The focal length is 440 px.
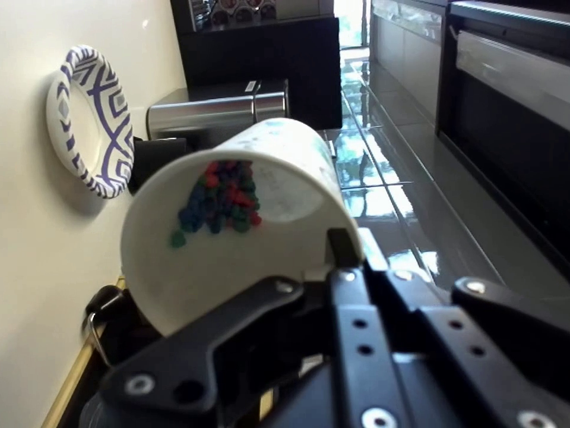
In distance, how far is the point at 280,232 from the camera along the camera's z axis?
8.50 inches

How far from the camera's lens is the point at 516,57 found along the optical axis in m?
0.72

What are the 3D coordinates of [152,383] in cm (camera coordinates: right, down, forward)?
(-2.6, 3.3, 8.5)

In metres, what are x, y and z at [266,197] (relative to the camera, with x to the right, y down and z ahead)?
(-0.010, -0.008, 0.219)

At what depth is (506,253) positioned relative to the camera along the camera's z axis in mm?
712

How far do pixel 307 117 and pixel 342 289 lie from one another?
79.9cm

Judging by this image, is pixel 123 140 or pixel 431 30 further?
pixel 431 30

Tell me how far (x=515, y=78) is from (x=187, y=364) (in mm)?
797

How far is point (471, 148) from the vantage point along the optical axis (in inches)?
38.29

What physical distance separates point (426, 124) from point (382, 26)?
2.165 feet

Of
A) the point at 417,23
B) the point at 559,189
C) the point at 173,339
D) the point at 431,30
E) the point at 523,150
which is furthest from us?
the point at 417,23

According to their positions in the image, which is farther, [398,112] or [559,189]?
[398,112]

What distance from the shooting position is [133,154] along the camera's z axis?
485mm

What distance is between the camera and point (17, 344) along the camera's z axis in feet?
1.06

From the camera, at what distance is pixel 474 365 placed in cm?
8.4

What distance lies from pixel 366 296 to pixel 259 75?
0.80 metres

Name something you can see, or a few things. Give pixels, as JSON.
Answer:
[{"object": "cup", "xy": [240, 279]}]

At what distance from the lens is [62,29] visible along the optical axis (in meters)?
0.42
